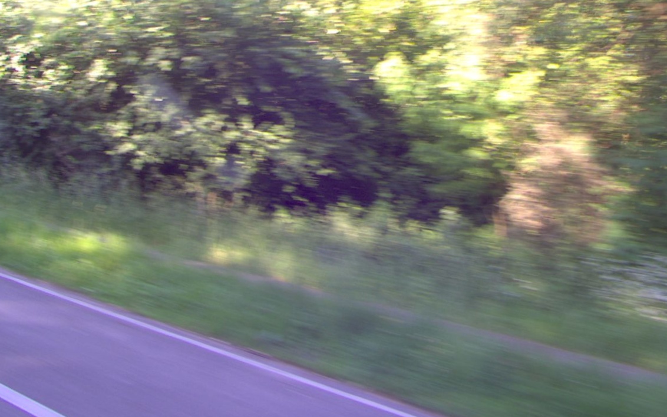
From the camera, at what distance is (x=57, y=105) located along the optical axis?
45.4 ft

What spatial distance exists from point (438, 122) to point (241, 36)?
4562 millimetres

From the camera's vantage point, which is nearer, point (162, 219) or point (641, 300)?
point (641, 300)

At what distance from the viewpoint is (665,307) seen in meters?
8.10

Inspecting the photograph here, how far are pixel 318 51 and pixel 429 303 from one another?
630cm

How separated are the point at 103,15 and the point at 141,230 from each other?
13.4 feet

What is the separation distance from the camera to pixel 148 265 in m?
7.22

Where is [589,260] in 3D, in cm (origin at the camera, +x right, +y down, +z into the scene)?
(406, 79, 957)

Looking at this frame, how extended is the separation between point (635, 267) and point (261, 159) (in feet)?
24.6

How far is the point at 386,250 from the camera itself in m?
10.3

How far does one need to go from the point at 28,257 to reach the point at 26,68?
10.1m

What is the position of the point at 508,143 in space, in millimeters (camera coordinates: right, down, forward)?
(4188, -1519, 14231)

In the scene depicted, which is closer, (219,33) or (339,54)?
(219,33)

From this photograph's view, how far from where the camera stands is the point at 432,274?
31.8 ft

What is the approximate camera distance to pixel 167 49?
1134cm

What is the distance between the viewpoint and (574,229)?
10.5 m

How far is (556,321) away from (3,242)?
7.70m

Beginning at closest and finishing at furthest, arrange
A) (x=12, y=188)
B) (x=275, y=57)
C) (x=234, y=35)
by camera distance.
(x=234, y=35), (x=275, y=57), (x=12, y=188)

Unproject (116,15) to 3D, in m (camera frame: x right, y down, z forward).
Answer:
(-3.82, -3.27, 9.86)

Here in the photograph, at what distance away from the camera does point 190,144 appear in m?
12.7

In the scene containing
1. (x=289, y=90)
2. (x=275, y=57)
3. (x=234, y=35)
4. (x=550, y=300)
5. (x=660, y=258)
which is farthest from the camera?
(x=289, y=90)

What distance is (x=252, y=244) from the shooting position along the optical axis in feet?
35.6

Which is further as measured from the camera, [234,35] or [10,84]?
[10,84]
